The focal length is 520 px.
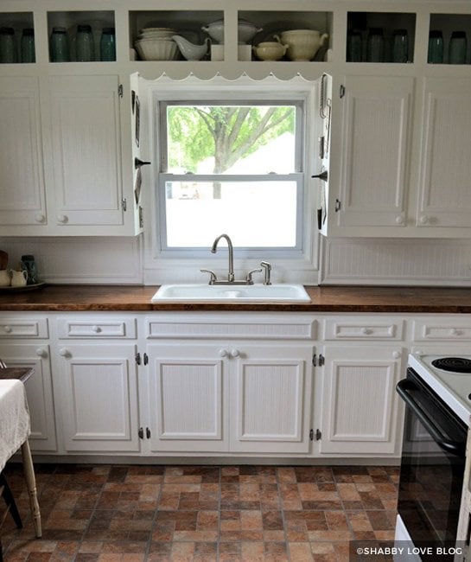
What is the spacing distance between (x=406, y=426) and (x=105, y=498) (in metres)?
1.51

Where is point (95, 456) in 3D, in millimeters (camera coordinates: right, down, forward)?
(-750, 943, 2770)

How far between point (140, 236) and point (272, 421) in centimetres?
130

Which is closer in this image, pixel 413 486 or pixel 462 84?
pixel 413 486

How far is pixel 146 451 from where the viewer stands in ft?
8.97

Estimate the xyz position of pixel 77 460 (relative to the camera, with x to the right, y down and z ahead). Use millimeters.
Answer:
(-849, 963, 2773)

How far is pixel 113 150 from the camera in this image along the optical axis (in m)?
2.68

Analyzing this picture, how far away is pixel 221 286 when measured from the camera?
9.80 feet

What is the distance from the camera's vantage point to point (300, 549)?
2154 mm

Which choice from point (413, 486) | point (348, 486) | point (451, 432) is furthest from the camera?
point (348, 486)

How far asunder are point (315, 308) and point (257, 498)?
0.96 meters

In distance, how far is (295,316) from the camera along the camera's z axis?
2.57 meters

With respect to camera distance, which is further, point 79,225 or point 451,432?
point 79,225

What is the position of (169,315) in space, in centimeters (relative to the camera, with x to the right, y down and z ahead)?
(-33, 17, 258)

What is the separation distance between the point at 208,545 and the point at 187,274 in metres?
1.47

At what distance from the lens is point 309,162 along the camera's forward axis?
9.78ft

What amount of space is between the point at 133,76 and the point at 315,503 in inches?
91.2

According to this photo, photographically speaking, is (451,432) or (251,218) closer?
(451,432)

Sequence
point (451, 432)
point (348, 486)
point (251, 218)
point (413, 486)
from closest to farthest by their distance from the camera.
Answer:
point (451, 432) < point (413, 486) < point (348, 486) < point (251, 218)

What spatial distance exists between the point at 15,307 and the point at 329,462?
5.97 feet

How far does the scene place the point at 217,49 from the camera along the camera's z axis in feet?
8.66

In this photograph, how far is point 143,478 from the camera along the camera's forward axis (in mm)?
2656

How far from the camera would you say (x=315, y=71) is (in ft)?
8.59
